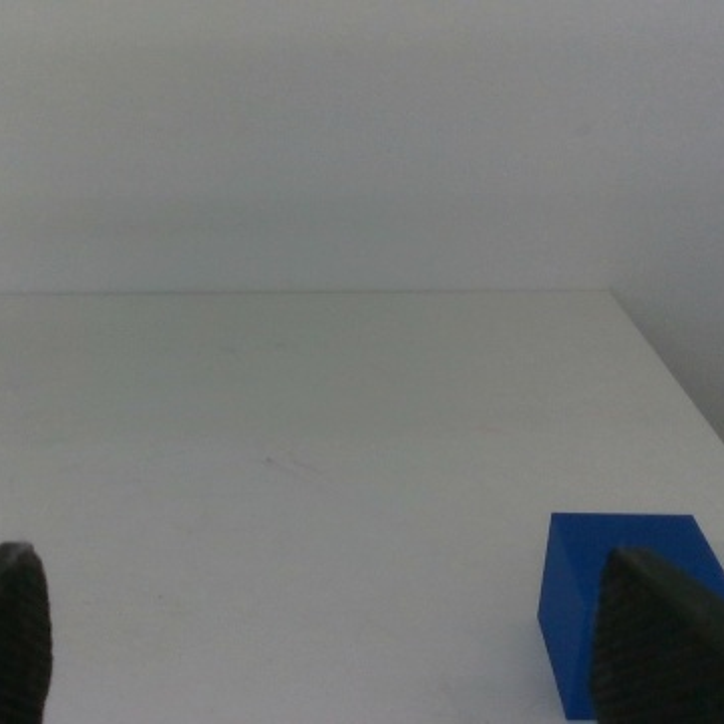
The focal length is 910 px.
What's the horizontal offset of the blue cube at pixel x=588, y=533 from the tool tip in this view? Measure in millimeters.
101 millimeters right
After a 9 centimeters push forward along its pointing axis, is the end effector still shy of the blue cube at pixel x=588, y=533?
yes
